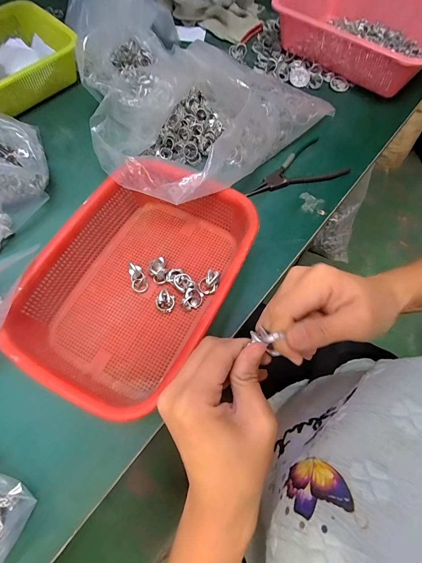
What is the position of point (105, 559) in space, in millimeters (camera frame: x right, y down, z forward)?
(-305, 803, 862)

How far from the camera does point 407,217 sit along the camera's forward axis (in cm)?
133.7

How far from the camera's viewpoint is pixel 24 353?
0.968 feet

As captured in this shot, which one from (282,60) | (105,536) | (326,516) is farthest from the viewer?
(105,536)

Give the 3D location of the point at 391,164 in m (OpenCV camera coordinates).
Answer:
(0.850, -0.550, 1.412)

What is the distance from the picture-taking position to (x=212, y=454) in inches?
6.41

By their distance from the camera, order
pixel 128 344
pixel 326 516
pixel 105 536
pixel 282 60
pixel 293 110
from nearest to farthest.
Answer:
pixel 326 516, pixel 128 344, pixel 293 110, pixel 282 60, pixel 105 536

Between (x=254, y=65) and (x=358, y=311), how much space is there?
0.60 metres

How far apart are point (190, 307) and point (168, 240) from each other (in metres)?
0.11

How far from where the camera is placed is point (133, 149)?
1.445 feet

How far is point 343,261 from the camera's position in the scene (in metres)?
1.21

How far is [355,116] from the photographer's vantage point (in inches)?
20.77

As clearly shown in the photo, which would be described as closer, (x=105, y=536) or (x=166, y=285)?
(x=166, y=285)

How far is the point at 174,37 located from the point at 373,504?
0.75 m

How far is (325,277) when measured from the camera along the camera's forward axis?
196 mm

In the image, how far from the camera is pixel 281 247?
0.41 m

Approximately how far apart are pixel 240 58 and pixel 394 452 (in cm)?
67.6

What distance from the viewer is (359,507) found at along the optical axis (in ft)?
0.58

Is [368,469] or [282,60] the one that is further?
[282,60]

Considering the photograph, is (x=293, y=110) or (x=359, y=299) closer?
(x=359, y=299)

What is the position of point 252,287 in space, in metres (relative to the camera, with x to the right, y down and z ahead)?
(0.054, 0.008, 0.393)

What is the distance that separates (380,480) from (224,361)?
120 mm

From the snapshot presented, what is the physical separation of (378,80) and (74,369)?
2.182 ft
